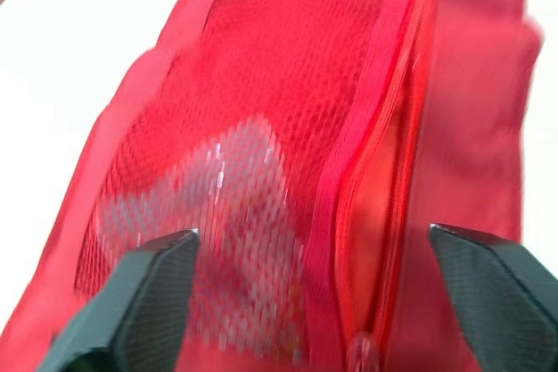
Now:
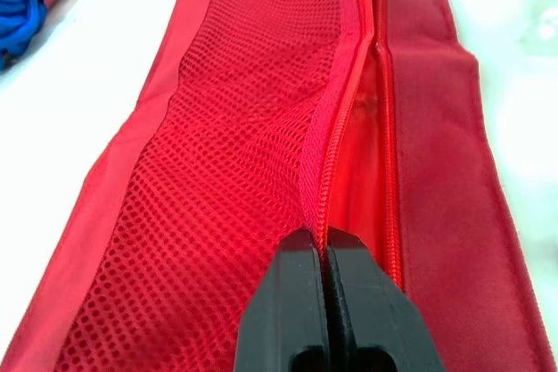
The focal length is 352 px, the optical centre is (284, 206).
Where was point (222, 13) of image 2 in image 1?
out of view
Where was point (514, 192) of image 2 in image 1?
out of view
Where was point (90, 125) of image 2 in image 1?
out of view
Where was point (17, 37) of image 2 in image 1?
out of view
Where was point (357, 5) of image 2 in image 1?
out of view
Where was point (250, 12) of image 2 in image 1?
out of view
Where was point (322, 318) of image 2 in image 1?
on the gripper
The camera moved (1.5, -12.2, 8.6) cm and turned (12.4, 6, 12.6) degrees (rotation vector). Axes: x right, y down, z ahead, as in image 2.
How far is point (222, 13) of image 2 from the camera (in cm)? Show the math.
Same point in image 1: out of view, so can't triangulate
Depth by eye ≈ 18.5 cm
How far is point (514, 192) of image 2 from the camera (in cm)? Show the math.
Same point in image 1: out of view, so can't triangulate
Depth by eye ≈ 11.2 cm
